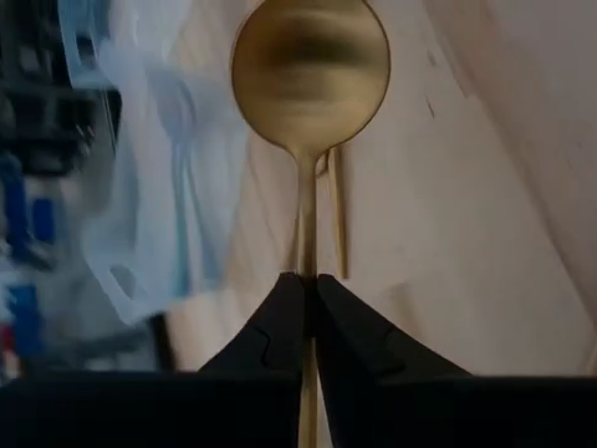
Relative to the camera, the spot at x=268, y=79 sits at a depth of 4.2 inches.
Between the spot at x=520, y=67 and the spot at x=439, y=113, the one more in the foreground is the spot at x=520, y=67.
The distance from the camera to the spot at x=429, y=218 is 7.8 inches.
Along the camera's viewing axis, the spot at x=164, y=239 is 16.5 inches out.
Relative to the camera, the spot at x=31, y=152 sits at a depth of 130.6 inches.
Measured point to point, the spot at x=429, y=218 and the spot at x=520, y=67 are 2.9 inches apart.
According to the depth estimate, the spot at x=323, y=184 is 9.9 inches from the camera.
